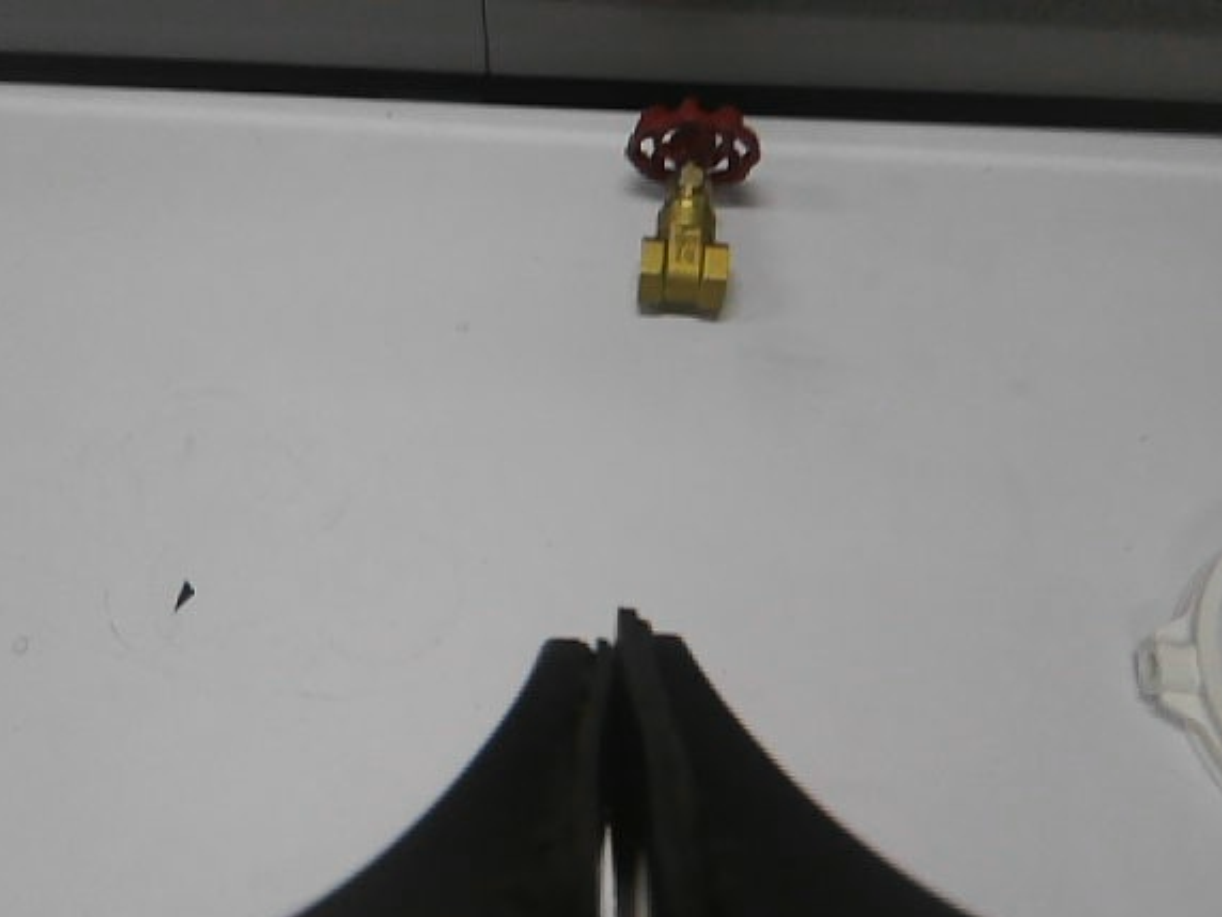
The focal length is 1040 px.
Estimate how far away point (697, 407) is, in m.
0.394
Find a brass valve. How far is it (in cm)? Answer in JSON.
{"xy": [684, 266], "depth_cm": 39.8}
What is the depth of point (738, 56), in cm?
44.5
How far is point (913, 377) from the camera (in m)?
0.402
